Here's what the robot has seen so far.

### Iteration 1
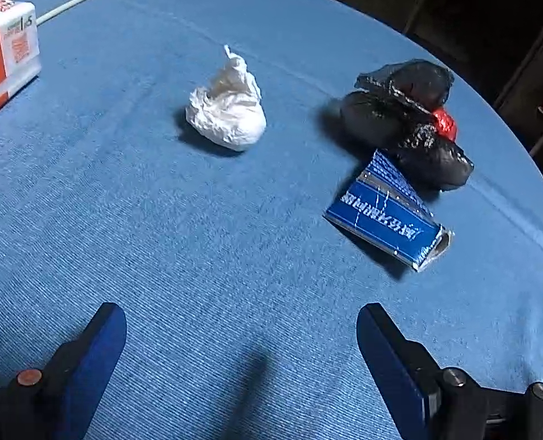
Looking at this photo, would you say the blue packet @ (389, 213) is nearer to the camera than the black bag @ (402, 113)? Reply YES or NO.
YES
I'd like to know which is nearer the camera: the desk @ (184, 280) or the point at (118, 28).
The desk @ (184, 280)
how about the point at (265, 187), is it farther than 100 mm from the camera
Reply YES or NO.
YES

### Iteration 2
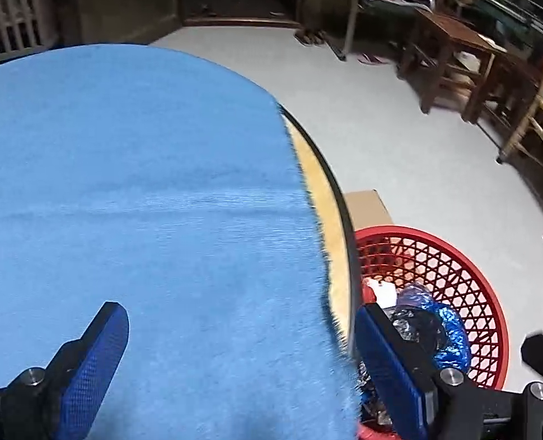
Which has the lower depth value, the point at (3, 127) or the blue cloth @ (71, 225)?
The blue cloth @ (71, 225)
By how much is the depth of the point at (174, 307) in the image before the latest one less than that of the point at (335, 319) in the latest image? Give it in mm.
81 mm
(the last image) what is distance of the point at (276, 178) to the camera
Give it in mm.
Roughly 317 mm
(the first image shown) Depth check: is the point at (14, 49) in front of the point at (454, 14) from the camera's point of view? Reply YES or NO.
YES
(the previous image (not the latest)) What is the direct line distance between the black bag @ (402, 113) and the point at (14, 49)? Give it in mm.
Roughly 289 mm
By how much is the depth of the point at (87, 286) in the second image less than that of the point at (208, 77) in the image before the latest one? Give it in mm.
47 mm
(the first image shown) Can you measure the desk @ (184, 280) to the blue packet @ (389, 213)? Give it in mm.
Roughly 129 mm
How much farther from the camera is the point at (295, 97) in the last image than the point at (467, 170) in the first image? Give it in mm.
1321 mm
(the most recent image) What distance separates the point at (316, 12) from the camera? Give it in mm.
Roughly 2114 mm
